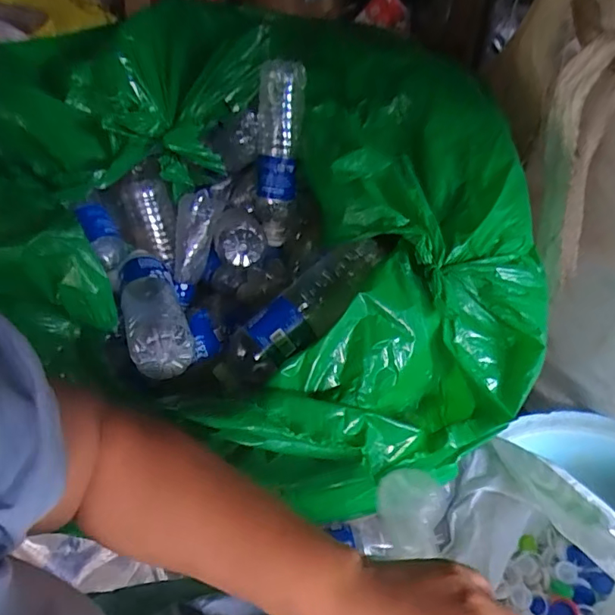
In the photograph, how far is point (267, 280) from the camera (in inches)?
24.52

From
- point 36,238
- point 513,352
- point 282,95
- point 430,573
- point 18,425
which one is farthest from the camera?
point 282,95

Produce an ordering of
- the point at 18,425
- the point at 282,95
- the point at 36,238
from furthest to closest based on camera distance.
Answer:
the point at 282,95
the point at 36,238
the point at 18,425

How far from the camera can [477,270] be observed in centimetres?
47.4

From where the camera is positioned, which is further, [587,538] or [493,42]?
[493,42]

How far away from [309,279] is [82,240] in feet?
0.71

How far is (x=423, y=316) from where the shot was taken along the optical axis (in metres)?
0.46

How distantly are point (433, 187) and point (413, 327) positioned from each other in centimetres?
18.9

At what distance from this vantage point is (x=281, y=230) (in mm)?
649

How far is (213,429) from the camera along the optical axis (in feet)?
1.23

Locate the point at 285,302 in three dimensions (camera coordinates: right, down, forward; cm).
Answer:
(-2.1, -0.5, 49.3)

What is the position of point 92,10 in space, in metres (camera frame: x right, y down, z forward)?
(-0.595, -0.824, 1.381)

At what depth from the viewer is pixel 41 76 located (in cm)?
67.2

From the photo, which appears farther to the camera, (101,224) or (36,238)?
(101,224)

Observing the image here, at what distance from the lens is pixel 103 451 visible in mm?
300

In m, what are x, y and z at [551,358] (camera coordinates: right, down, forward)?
(0.476, 0.100, 0.974)

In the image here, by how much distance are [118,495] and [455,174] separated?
0.46 metres

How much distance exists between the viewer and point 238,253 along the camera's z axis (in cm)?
57.4

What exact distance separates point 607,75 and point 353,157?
0.29m

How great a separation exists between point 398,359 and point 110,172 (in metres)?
0.41

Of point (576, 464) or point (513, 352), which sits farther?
point (576, 464)

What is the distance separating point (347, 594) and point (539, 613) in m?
0.66

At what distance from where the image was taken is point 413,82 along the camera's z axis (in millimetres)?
606
